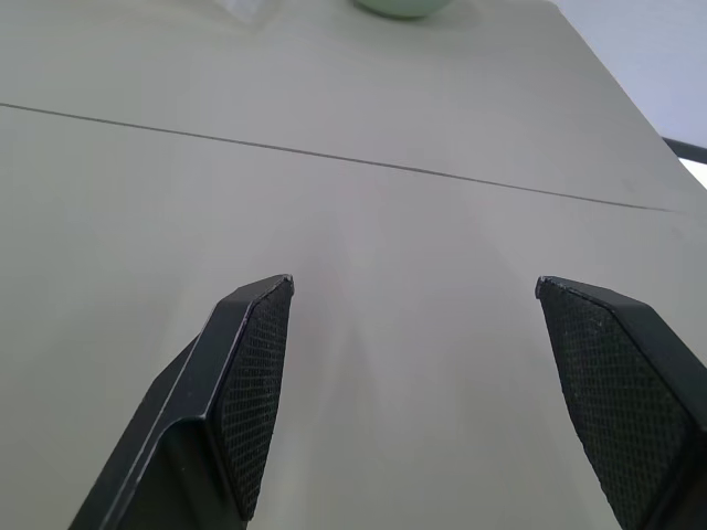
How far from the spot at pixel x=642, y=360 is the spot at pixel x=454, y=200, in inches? 6.8 inches
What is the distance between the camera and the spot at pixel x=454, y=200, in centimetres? 22.8 centimetres
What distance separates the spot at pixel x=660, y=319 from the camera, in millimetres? 70 millimetres
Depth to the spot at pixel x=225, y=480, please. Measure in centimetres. 6.2 centimetres
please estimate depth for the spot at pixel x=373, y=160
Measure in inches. 9.4 inches
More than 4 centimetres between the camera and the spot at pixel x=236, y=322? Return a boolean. true
